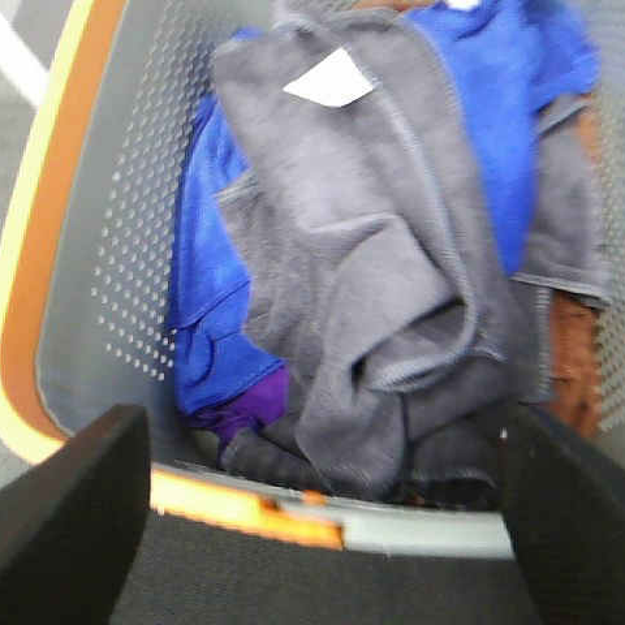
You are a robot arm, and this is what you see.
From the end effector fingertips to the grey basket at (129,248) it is 242 millimeters.
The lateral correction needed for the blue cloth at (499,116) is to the right.
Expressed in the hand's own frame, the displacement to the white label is 3 millimeters right, 54 millimeters up and 220 millimeters forward.
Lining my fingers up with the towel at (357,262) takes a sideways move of 15 millimeters right.
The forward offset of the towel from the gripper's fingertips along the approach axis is 167 millimeters.
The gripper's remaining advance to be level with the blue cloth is 295 millimeters.
